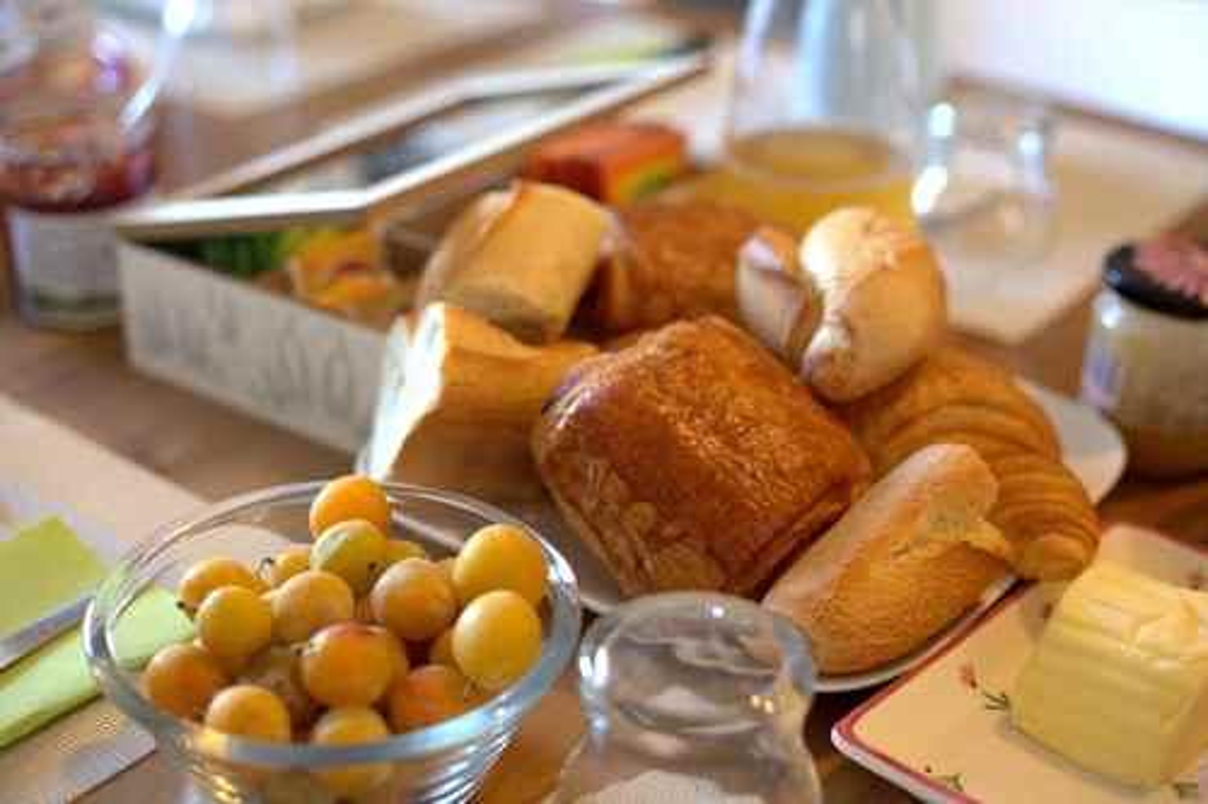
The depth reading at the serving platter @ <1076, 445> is 0.969 m.
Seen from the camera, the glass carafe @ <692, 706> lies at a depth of 0.738 m.
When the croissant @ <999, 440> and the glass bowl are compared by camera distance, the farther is the croissant.
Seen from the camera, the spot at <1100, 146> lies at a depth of 1.296 m.
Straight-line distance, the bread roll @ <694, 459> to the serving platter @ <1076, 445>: 0.193 m.
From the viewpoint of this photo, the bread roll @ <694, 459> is 0.845 m away.
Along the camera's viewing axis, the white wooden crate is 1.012 m out.
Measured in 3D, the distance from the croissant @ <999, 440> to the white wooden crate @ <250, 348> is 0.303 m.
